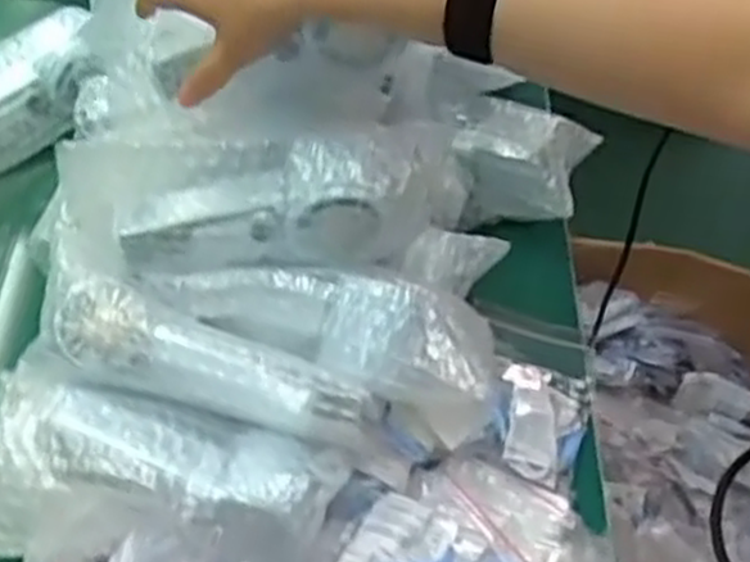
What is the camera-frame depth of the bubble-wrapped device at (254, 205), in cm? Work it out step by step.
Edges: (65, 203), (442, 191)
Real size parallel to the image plane: about 20.6 cm
Apparent size = sqrt((442 - 65)^2 + (203 - 191)^2) = 377 px
Focal length: about 990 px
Depth = focal length * real size / apparent size = 990 * 20.6 / 377 = 54.1 cm
